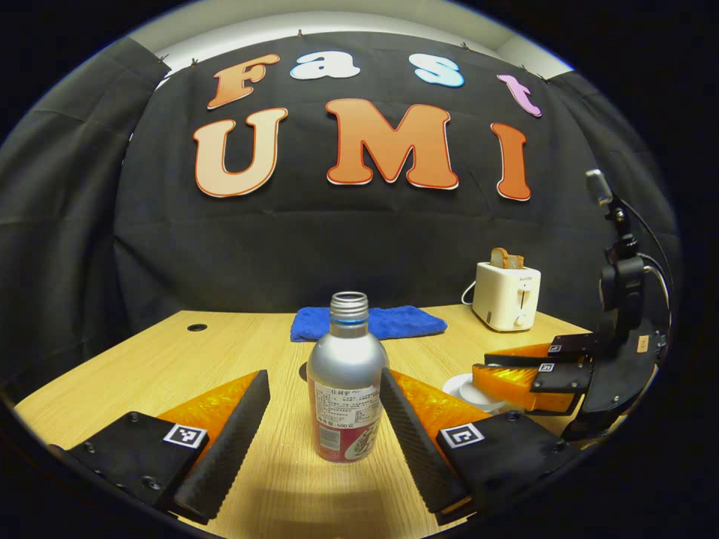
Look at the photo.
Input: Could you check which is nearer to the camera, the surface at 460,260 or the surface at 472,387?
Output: the surface at 472,387
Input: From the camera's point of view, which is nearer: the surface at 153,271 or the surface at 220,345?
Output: The surface at 220,345, by the look of it.
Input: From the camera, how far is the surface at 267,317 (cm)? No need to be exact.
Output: Its depth is about 57 centimetres.
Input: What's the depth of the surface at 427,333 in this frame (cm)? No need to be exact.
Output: It's 49 centimetres away.
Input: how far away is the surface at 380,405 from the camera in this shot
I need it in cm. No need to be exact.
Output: It's roughly 15 centimetres from the lens.
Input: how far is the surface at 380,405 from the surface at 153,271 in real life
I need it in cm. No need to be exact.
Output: roughly 74 centimetres
